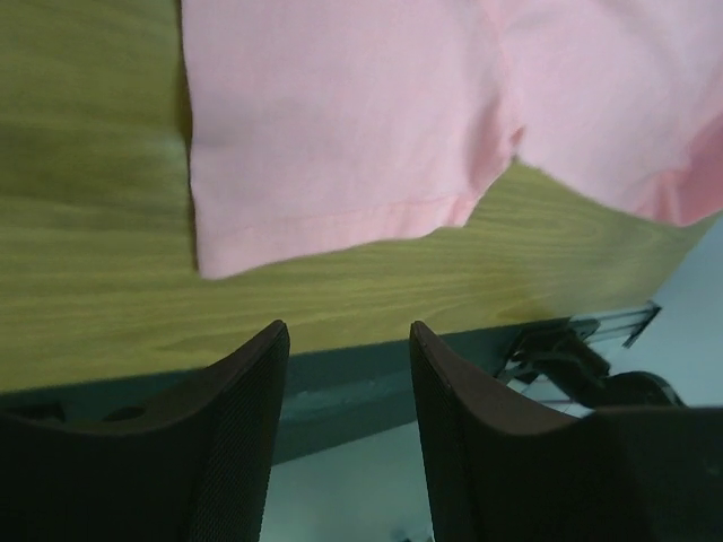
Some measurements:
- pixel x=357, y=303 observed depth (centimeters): 28.7
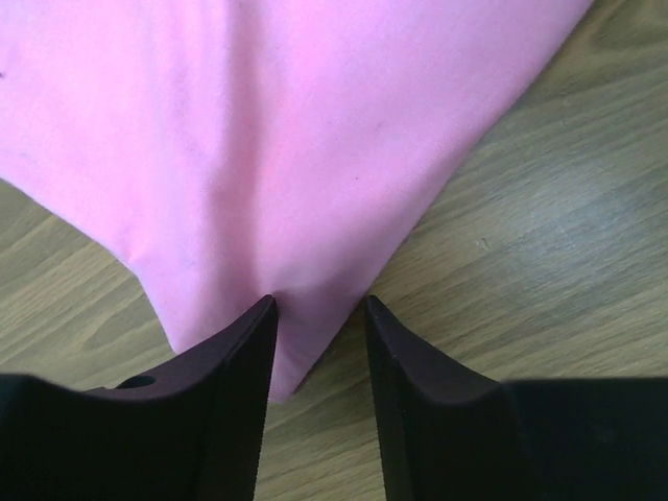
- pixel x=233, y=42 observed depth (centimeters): 14.0
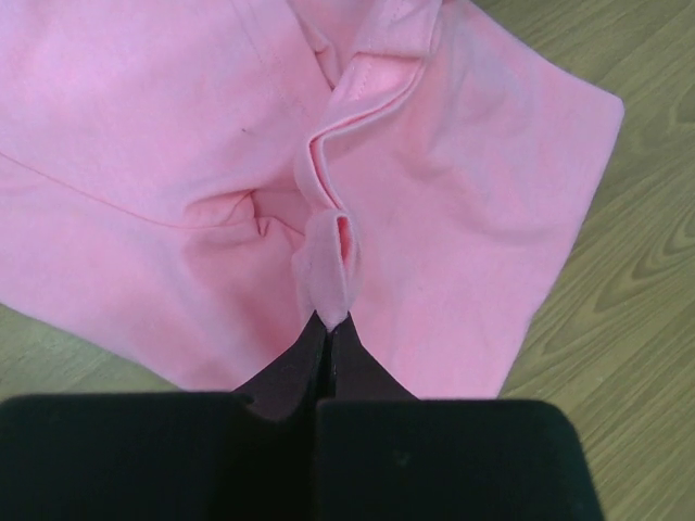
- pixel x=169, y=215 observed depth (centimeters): 18.8
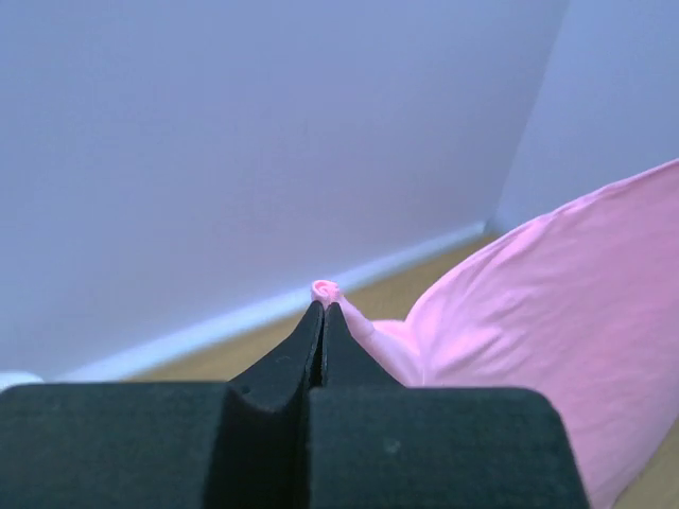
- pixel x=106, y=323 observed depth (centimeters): 62.4
